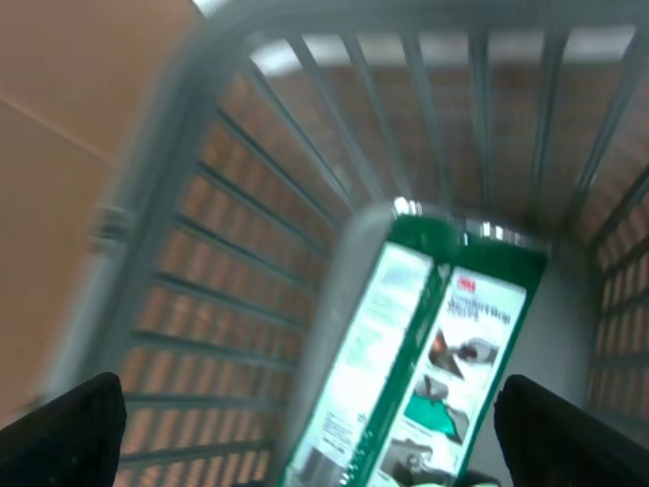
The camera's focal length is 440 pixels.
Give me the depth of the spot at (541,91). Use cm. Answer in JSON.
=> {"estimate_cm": 24.5}
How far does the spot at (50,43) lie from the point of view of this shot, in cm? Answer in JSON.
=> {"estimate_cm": 37.7}
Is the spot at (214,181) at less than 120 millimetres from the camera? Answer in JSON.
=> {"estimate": false}
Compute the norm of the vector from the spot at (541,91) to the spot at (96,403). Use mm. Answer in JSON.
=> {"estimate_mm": 257}
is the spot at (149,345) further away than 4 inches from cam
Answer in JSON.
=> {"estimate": true}
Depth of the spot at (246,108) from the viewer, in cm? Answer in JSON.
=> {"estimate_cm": 29.2}
